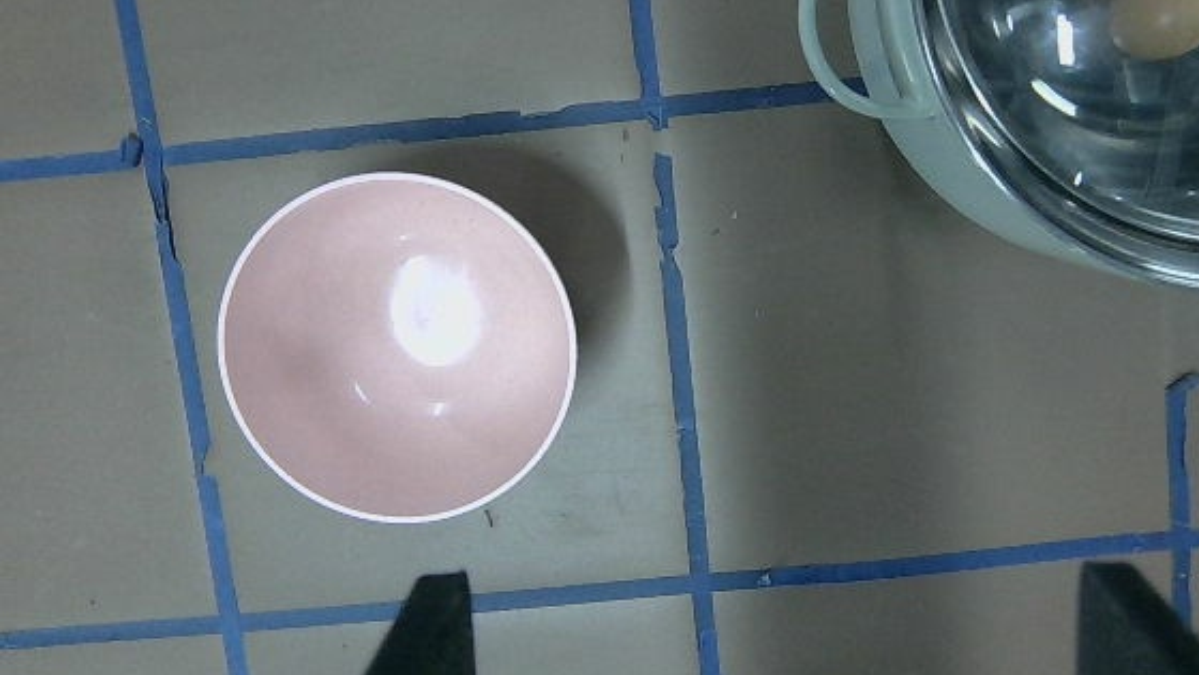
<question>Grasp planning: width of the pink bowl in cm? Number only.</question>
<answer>14.7</answer>
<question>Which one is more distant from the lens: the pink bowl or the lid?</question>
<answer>pink bowl</answer>
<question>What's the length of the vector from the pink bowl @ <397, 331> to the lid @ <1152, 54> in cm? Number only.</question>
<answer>35.4</answer>
